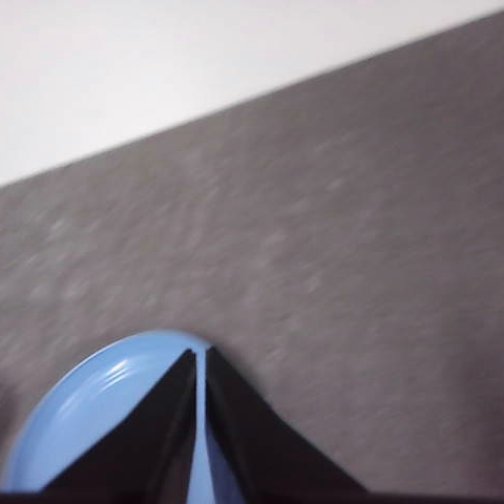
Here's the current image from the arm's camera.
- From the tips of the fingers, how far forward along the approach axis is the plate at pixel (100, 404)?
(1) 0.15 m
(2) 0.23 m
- (2) 0.23 m
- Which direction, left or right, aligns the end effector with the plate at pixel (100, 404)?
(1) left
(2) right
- (1) left
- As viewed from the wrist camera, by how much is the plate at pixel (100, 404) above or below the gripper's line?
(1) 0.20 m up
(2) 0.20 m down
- (2) 0.20 m down
